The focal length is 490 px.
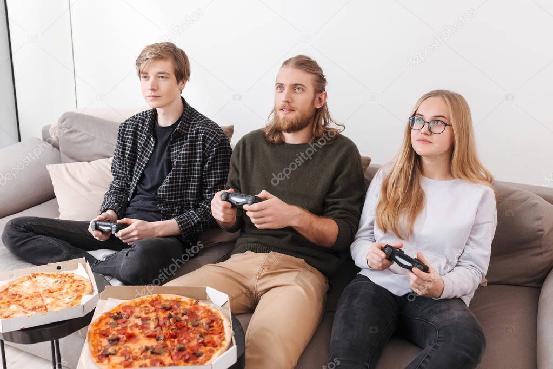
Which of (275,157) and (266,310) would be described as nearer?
(266,310)

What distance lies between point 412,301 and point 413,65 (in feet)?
4.19

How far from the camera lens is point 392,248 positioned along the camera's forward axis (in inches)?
59.9

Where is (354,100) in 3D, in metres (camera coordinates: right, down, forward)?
(0.41, -0.44, 2.59)

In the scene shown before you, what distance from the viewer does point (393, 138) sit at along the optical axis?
2559mm

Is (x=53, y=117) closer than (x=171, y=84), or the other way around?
(x=171, y=84)

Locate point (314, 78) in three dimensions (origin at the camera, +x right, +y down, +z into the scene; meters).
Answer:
(0.15, -0.42, 1.93)

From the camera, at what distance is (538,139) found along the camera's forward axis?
7.46 feet

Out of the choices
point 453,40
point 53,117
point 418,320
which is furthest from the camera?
point 53,117

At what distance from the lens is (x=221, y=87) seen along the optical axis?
9.54 feet

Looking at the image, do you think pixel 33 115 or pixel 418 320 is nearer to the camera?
pixel 418 320

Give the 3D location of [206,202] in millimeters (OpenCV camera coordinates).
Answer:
(-297, 75, 2102)

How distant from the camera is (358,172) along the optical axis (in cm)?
191

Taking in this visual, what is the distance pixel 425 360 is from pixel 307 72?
1110 mm

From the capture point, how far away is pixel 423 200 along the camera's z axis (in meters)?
1.69

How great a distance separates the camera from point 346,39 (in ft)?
8.31

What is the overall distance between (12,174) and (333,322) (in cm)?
181

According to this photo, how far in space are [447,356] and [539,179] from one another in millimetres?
1322

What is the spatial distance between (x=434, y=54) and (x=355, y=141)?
588 millimetres

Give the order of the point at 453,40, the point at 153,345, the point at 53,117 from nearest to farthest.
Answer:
the point at 153,345 < the point at 453,40 < the point at 53,117

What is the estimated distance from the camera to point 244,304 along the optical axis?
174 centimetres

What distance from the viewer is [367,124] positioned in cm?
259

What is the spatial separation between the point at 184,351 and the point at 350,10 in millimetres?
1912
